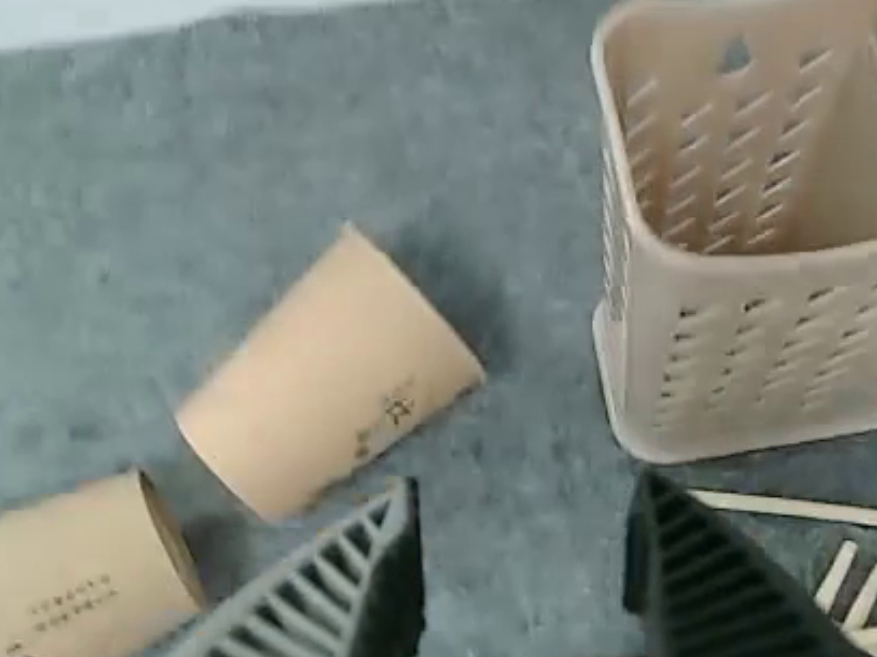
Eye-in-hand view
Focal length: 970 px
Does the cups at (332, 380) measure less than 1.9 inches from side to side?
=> Nope.
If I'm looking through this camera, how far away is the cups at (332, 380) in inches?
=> The cups at (332, 380) has a depth from the camera of 12.5 inches.
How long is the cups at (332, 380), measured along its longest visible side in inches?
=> The estimate for the length of the cups at (332, 380) is 3.6 inches.
